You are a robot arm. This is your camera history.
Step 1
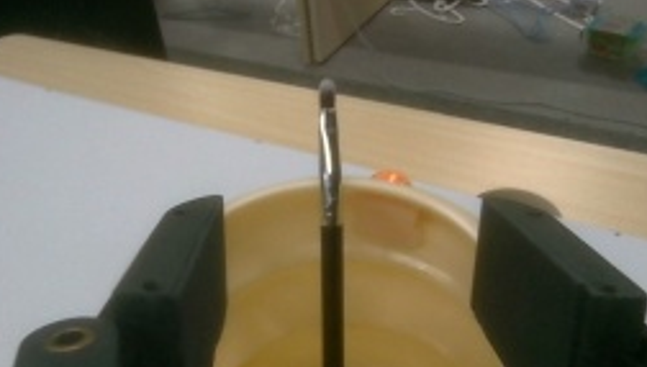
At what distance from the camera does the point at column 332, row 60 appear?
1884 mm

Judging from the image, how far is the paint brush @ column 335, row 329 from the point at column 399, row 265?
35 mm

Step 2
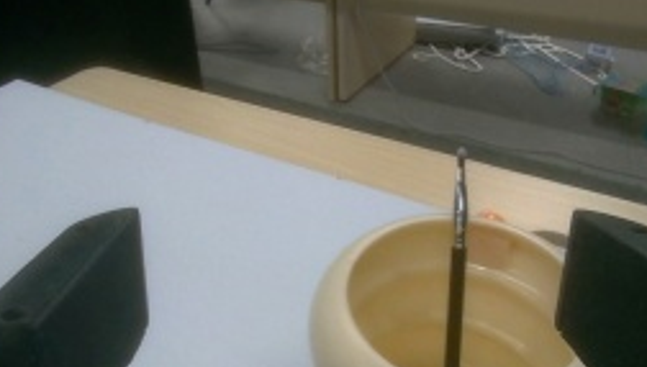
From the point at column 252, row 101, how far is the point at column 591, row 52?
1305 mm

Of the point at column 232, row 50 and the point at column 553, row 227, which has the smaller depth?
The point at column 553, row 227

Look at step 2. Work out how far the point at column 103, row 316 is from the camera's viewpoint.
72 mm

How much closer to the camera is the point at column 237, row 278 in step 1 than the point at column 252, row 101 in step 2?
1822 mm

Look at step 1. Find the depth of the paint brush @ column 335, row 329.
144 mm

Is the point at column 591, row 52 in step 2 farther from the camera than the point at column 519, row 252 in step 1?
Yes

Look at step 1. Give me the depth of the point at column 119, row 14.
1263 mm

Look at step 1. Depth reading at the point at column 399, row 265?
170 mm

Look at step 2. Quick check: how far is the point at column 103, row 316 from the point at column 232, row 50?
2414 mm

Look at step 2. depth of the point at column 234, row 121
537 mm

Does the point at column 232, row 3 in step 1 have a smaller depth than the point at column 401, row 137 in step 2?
No

